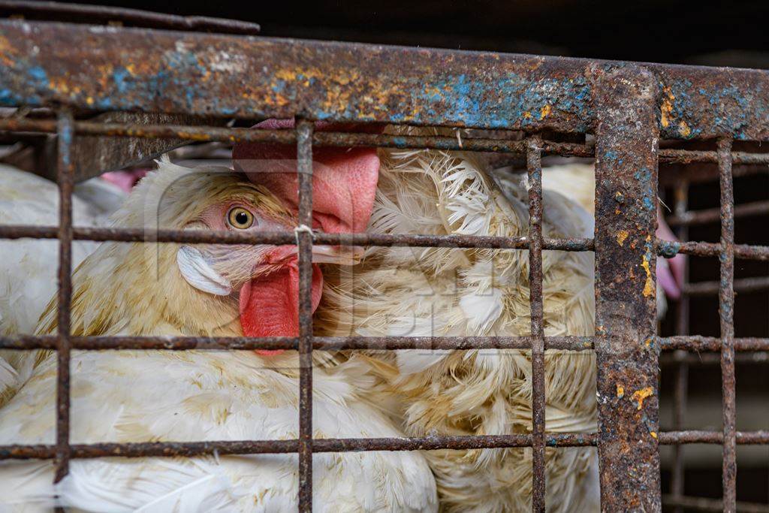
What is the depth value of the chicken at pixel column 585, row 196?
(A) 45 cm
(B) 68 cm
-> A
